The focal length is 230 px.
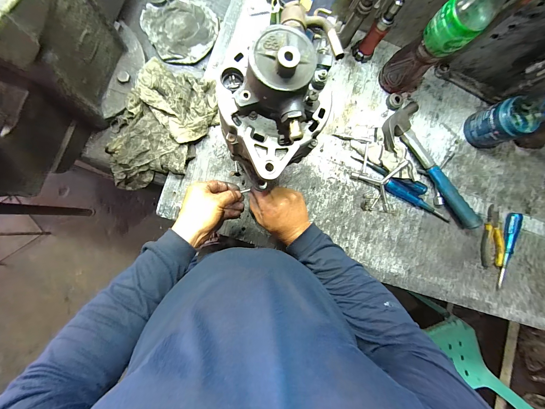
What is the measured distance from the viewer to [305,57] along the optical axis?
8.64 inches

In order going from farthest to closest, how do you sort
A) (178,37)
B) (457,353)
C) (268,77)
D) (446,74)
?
(457,353), (446,74), (178,37), (268,77)

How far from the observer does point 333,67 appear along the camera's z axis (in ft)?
1.841

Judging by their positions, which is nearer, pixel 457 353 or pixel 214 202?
pixel 214 202

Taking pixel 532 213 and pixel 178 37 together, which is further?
pixel 532 213

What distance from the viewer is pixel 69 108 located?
0.424m

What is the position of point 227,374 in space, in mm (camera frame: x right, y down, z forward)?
(-37, 139, 190)

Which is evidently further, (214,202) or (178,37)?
(178,37)

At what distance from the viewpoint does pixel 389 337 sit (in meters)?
0.328

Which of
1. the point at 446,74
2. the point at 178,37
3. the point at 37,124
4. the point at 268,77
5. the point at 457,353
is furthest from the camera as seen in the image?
the point at 457,353

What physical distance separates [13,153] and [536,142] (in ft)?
3.702

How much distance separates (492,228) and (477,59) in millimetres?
415

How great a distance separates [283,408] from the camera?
0.169 meters

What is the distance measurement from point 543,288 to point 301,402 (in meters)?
0.814

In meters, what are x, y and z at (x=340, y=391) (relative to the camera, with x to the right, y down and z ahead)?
(0.055, 0.151, 0.187)

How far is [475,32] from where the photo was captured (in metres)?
0.396

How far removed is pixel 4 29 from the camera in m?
0.258

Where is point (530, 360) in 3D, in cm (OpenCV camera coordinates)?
(117.0, 71.0, 105.3)

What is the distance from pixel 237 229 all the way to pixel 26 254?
1323 mm

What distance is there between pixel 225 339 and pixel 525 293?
81.0 centimetres

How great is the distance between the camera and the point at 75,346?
273 millimetres

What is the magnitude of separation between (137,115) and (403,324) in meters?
0.601

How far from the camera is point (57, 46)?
352 millimetres
